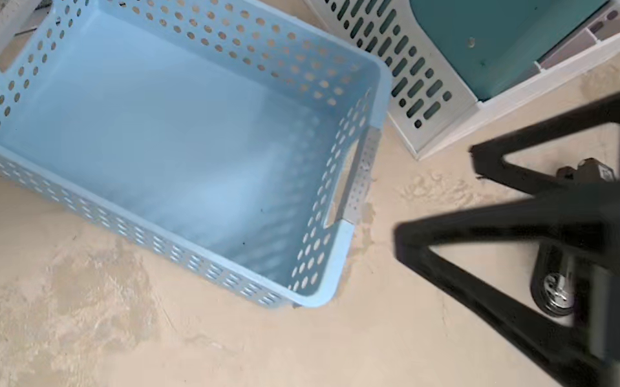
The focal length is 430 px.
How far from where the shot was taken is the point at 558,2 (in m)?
0.333

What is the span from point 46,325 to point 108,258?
0.065 m

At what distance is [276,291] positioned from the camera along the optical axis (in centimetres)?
28.2

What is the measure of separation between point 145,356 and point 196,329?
1.69 inches

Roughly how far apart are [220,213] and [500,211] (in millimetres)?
245

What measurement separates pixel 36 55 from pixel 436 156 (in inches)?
15.29

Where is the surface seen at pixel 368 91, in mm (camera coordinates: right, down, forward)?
(46, -83, 395)

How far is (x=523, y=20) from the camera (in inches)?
13.87

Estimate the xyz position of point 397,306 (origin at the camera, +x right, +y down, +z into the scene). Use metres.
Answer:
(0.069, 0.090, 0.397)

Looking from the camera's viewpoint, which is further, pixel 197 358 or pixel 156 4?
pixel 156 4

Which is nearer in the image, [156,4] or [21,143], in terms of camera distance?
[21,143]

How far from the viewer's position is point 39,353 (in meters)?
0.283

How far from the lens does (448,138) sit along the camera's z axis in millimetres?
449

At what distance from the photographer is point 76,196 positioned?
268mm

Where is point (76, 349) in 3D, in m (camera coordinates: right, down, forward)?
(-0.172, 0.109, 0.293)

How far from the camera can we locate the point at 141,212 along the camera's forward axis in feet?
1.125

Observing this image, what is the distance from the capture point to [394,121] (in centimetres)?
47.6

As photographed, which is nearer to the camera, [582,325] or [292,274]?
[582,325]

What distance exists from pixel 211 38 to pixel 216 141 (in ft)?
0.303

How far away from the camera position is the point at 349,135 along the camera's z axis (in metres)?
0.396

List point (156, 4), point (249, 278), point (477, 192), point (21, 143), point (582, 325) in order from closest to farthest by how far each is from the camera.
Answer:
point (582, 325) < point (249, 278) < point (21, 143) < point (156, 4) < point (477, 192)

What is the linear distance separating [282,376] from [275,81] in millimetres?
248

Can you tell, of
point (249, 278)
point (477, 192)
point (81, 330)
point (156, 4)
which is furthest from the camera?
point (477, 192)
